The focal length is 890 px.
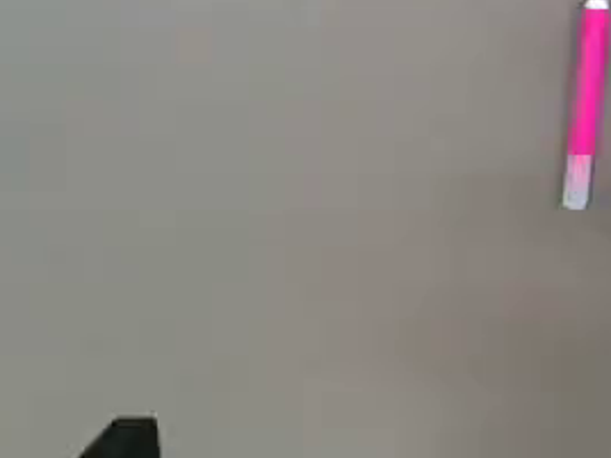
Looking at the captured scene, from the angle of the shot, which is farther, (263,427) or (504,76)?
(263,427)

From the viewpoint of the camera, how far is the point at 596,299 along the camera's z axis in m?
0.569

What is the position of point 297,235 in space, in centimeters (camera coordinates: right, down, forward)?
(-0.3, 0.4, 59.6)

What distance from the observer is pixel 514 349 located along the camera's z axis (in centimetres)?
59.2

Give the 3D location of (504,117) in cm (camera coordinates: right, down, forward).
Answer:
(12.5, -7.0, 54.1)

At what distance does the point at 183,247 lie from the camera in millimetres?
616

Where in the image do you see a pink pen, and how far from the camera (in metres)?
[587,103], 0.517 metres

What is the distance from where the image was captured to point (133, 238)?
62.0cm

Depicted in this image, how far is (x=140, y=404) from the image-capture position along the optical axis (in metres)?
0.662

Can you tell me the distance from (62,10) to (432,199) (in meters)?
0.260

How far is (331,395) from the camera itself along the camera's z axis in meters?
0.631

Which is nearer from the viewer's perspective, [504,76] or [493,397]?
[504,76]

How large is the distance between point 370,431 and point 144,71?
28.8cm

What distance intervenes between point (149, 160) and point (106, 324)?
12.3 cm

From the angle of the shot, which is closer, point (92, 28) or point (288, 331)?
point (92, 28)

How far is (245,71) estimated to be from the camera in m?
0.567

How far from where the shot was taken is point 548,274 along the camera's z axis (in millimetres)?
570

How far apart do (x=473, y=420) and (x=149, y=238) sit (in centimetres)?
25.2
